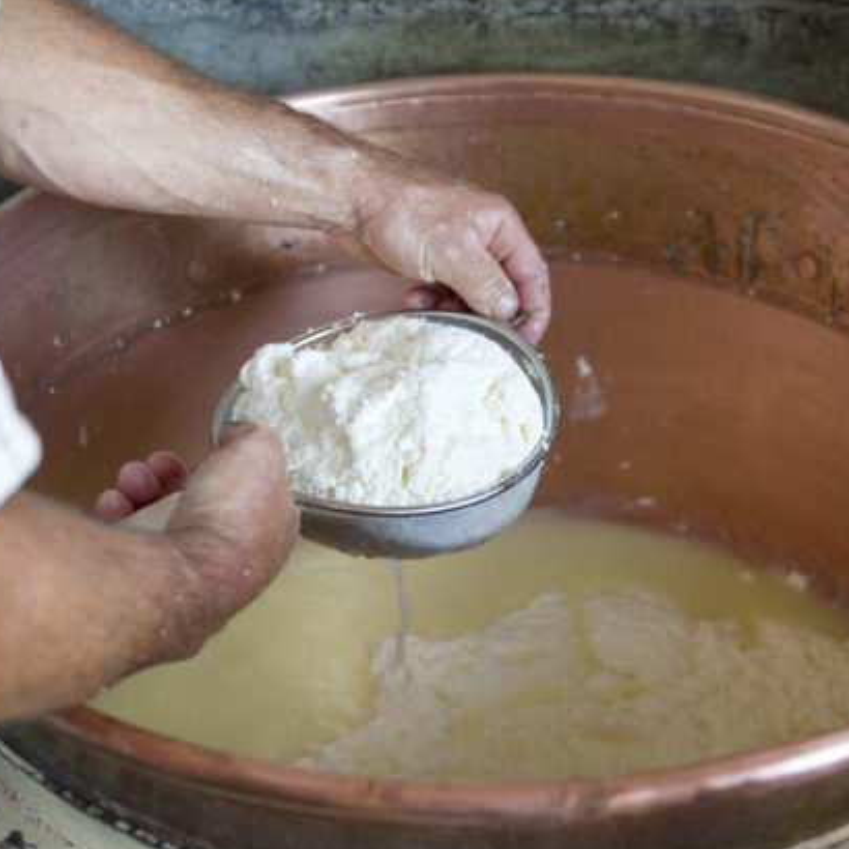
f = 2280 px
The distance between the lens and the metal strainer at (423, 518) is one hundred forty-one centimetres.
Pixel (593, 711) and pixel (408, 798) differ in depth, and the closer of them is pixel (408, 798).
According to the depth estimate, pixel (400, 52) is one hundred seventy-seven centimetres from the camera.
